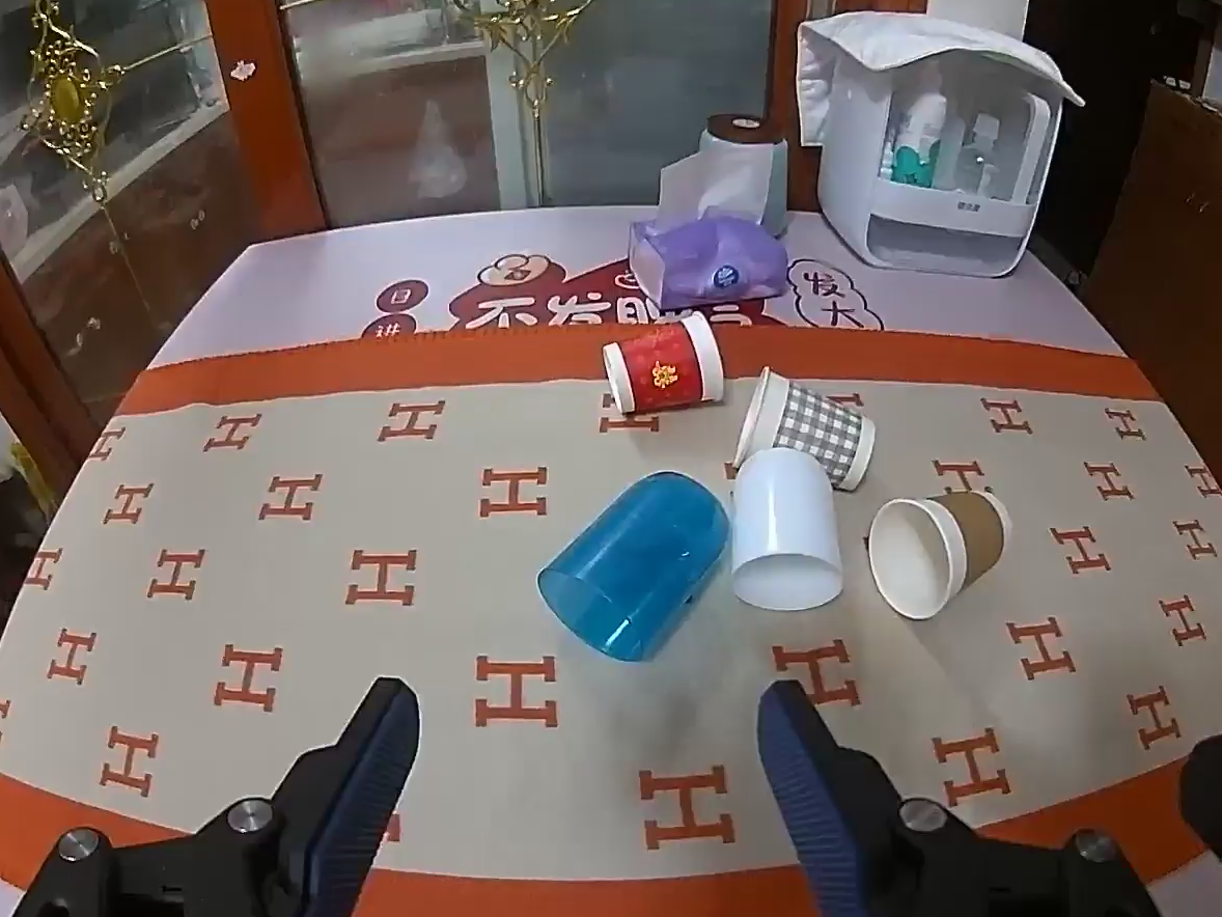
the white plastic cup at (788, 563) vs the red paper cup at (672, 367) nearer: the white plastic cup
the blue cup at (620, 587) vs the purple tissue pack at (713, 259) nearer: the blue cup
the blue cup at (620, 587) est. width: 7.4 centimeters
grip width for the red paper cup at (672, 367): 5.9 centimeters
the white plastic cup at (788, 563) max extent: 10.4 centimeters
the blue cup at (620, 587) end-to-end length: 11.6 centimeters
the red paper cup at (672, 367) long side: 8.5 centimeters
